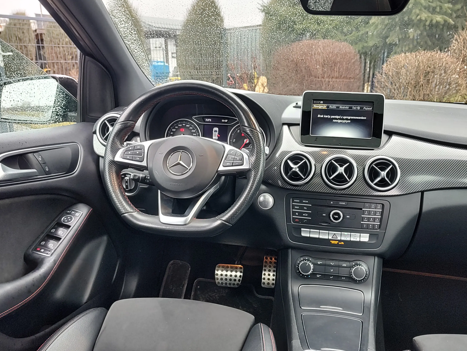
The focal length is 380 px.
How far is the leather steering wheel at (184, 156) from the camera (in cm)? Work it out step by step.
Endpoints: (103, 158), (264, 158)
Actual size ≈ 36.8 cm
Apparent size = 264 − 103 = 161 px
Distance = focal length × actual size ÷ apparent size = 380 × 36.8 ÷ 161 = 86.9 cm
